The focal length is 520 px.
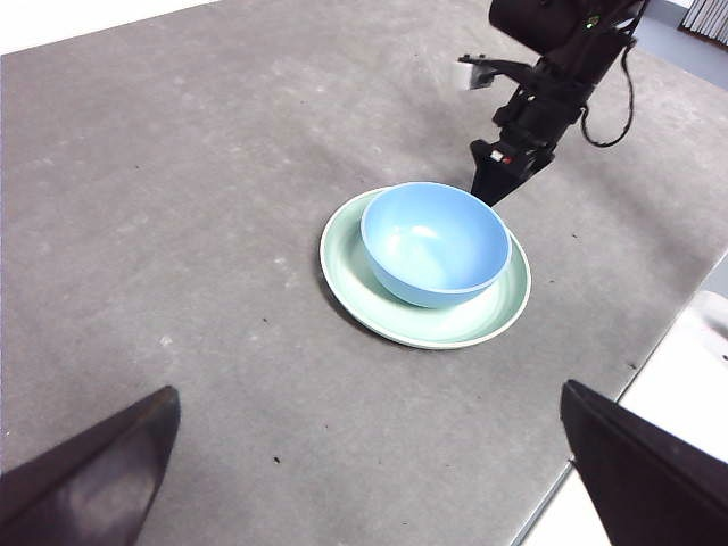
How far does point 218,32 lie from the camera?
0.750m

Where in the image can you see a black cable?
(631, 98)

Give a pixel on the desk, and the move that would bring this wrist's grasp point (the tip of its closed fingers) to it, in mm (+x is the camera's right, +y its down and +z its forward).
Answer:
[172,228], offset (-195, -74, 378)

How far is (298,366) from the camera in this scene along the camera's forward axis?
42.2 centimetres

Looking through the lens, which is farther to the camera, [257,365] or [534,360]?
[534,360]

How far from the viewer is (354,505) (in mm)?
360

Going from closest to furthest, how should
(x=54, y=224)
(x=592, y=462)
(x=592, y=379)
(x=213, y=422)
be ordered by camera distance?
(x=592, y=462), (x=213, y=422), (x=592, y=379), (x=54, y=224)

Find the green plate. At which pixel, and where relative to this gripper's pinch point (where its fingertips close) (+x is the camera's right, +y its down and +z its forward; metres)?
(364, 298), offset (-0.008, -0.007, 0.345)

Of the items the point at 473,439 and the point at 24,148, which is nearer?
the point at 473,439

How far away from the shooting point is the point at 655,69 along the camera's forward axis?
860 mm

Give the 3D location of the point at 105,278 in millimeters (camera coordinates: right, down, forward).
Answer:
(-234, 4, 454)

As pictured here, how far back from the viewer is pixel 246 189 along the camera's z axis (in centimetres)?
54.9

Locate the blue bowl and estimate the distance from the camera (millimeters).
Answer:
(435, 241), 525 millimeters

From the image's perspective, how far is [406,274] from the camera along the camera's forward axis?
0.500 meters

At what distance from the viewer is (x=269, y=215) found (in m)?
0.530

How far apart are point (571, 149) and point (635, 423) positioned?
647 mm

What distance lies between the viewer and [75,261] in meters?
0.462

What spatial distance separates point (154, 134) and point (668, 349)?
57.9cm

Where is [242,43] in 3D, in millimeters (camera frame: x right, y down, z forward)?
(-185, -328, 740)

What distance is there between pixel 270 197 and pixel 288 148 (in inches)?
3.42

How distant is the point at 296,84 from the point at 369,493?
53.0 cm
